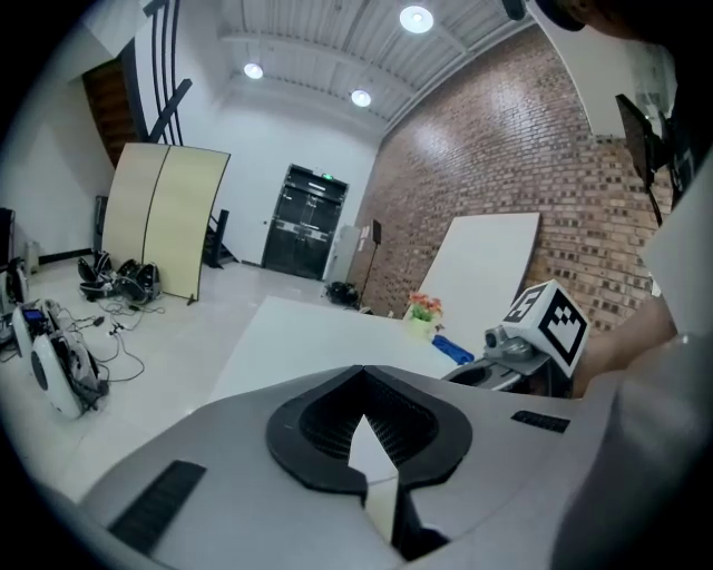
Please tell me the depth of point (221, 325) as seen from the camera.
1.49 m.
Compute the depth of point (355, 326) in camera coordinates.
0.64 m.
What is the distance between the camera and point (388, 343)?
0.57 m.
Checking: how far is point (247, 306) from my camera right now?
2.12 m.
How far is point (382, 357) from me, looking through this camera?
0.47 m.
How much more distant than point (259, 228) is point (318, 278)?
1.05 m.
